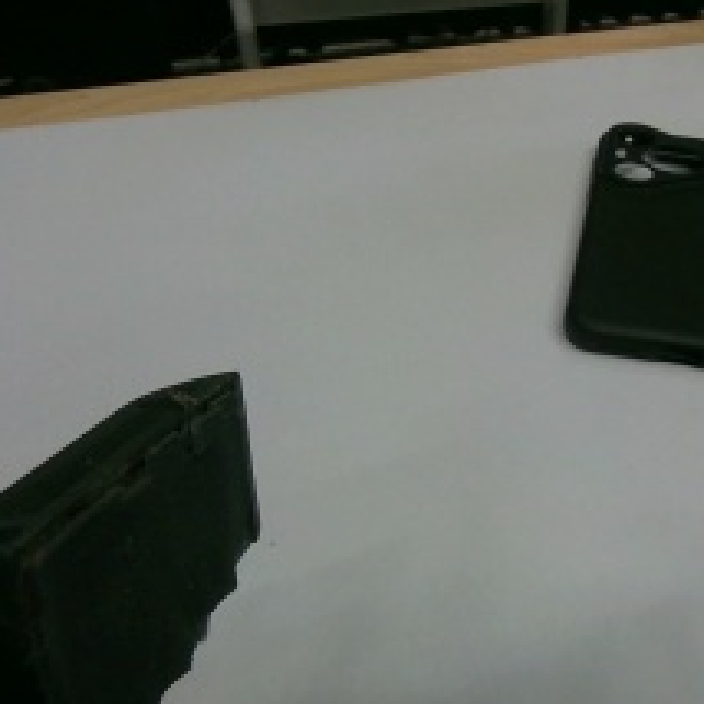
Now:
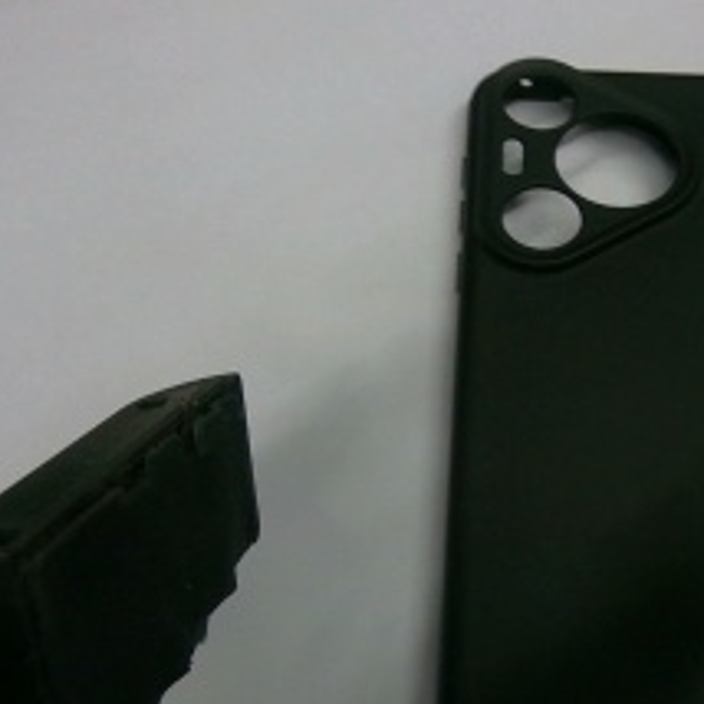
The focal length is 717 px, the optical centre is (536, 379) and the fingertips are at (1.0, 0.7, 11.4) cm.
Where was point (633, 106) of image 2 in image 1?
[684, 143]
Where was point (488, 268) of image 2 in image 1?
[603, 183]
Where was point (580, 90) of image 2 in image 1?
[658, 137]
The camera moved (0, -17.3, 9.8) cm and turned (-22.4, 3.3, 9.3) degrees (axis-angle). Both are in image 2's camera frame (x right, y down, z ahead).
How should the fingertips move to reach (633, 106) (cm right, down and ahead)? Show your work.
Same point in image 1: (684, 143)
Lens distortion: small
Corrected for the turn = (684, 143) rotated by (22.4, -3.3, -9.3) degrees = (597, -255)
Shift in y = -255 − 106 = -361 px
Pixels from centre = -255 − 379 = -634 px
Depth = (focal length × move down − pixels from centre × move ahead) ÷ shift = (717 × (-17.3) − (-634) × 9.8) ÷ (-361) = (-12404.1 − (-6213.2)) ÷ (-361) = -6190.9 ÷ (-361) = 17.1 cm
Right of the camera = (x − centre x) × depth ÷ focal length = (633 − 536) × 17.1 ÷ 717 = 2.3 cm
Down from the camera = (y − centre y) × depth ÷ focal length = (106 − 379) × 17.1 ÷ 717 = -6.5 cm
From the fingertips = (right, down, depth) − fingertips = (2.3, -6.5, 17.1) − (1.0, 0.7, 11.4) = (1.3, -7.2, 5.7) cm
Would the fingertips close on that exact spot? no
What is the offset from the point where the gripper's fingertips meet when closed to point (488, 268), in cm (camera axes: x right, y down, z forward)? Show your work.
Same point in image 1: (603, 183)
Lens distortion: small
Corrected for the turn = (603, 183) rotated by (22.4, -3.3, -9.3) degrees = (505, -180)
Shift in y = -180 − 268 = -448 px
Pixels from centre = -180 − 379 = -559 px
Depth = (focal length × move down − pixels from centre × move ahead) ÷ shift = (717 × (-17.3) − (-559) × 9.8) ÷ (-448) = (-12404.1 − (-5478.2)) ÷ (-448) = -6925.9 ÷ (-448) = 15.5 cm
Right of the camera = (x − centre x) × depth ÷ focal length = (488 − 536) × 15.5 ÷ 717 = -1.0 cm
Down from the camera = (y − centre y) × depth ÷ focal length = (268 − 379) × 15.5 ÷ 717 = -2.4 cm
From the fingertips = (right, down, depth) − fingertips = (-1.0, -2.4, 15.5) − (1.0, 0.7, 11.4) = (-2.0, -3.1, 4.1) cm
Would the fingertips close on that exact spot? no
